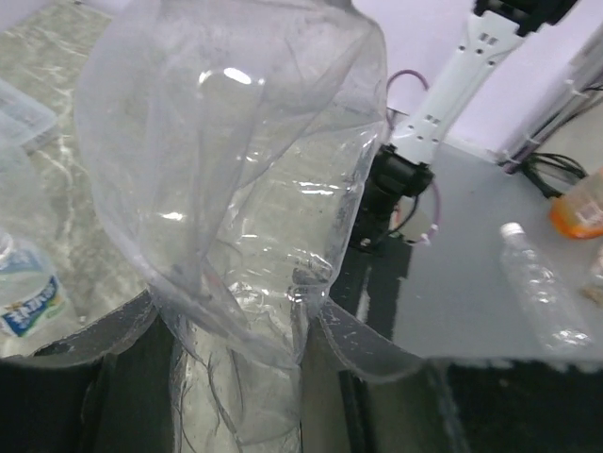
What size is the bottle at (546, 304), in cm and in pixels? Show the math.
Physical size ≈ 21.4 cm
Opposite edges: (503, 225), (573, 351)
Size in the image = √((573 - 503)² + (351 - 225)²) = 144 px
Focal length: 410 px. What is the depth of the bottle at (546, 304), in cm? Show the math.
Distance from the camera = focal length · physical size / size in the image = 410 · 21.4 / 144 = 60.9 cm
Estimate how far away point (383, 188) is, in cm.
60.4
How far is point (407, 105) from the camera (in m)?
0.849
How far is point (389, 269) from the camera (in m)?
0.617
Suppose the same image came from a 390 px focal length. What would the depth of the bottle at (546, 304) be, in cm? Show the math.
Distance from the camera = focal length · physical size / size in the image = 390 · 21.4 / 144 = 58.0 cm
